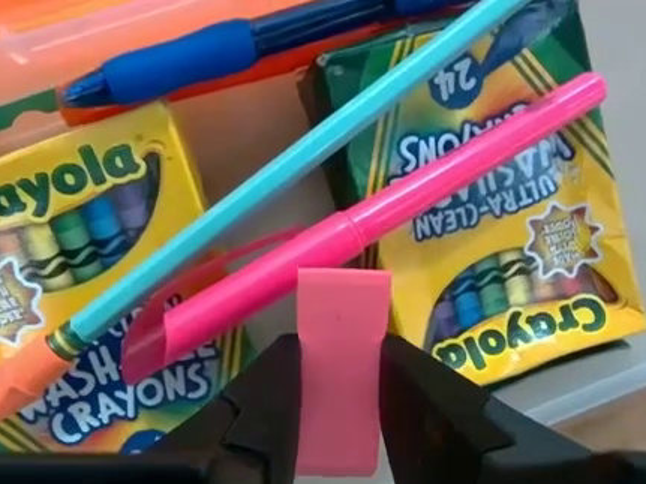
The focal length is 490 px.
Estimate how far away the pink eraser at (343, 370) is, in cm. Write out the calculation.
Actual size ≈ 4.5 cm
Edge pixels: (343, 268), (343, 475)
Apparent size = 475 - 268 = 207 px
Depth = focal length * actual size / apparent size = 490 * 4.5 / 207 = 10.7 cm
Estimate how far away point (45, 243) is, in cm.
12.0
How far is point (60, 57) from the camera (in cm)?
13.6
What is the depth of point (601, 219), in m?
0.14
